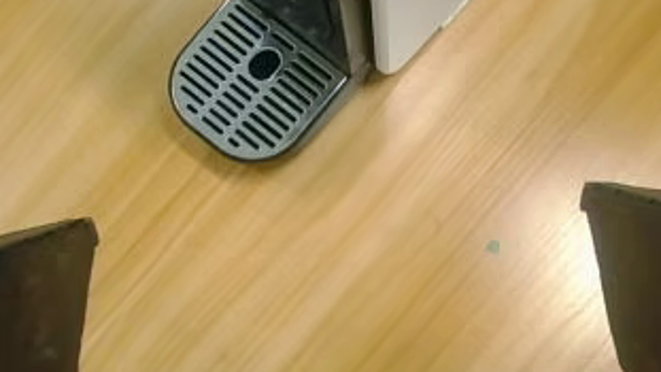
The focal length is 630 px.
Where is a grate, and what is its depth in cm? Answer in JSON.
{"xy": [251, 86], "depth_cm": 34.2}
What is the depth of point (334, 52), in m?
0.323
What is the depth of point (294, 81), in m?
0.340
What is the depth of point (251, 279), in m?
0.352
